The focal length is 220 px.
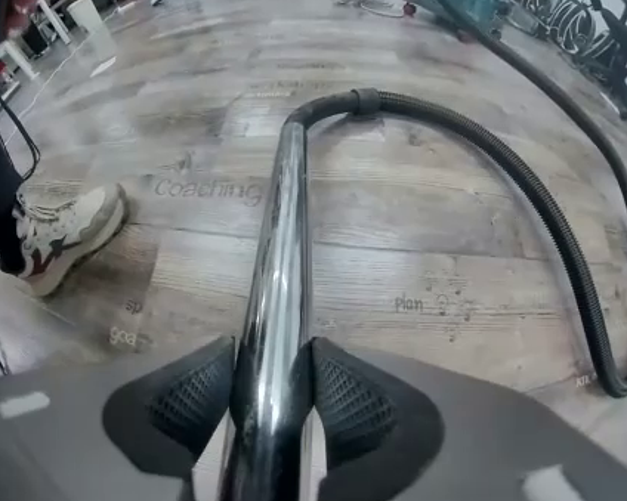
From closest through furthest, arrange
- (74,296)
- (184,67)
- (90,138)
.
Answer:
(74,296) < (90,138) < (184,67)

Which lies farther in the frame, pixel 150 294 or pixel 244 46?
pixel 244 46

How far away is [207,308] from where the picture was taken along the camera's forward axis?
271 mm

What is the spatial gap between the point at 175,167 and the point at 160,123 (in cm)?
16.2

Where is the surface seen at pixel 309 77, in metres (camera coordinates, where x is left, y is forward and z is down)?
(-0.004, 0.422, -0.382)

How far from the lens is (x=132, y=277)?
272 millimetres

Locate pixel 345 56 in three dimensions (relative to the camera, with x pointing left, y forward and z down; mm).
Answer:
(-99, 458, -482)

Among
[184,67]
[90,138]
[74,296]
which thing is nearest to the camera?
[74,296]

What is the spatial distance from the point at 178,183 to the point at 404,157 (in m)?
0.384

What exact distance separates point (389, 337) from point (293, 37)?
775mm

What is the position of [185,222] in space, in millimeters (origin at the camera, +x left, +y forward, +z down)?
(192, 303, -41)

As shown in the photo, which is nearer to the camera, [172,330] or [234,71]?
[172,330]

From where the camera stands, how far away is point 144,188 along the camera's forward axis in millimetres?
320

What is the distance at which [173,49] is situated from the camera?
0.509 m

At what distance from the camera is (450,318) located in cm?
27.7

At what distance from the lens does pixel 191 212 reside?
1.012 feet

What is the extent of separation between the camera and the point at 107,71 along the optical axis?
0.501 meters

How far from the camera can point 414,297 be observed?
285 mm

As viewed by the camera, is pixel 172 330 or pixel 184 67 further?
pixel 184 67

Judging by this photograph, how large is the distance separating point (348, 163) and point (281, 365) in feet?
1.053

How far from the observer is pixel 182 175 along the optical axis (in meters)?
0.329

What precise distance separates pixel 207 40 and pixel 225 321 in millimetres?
864

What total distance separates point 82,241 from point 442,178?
59.3 cm
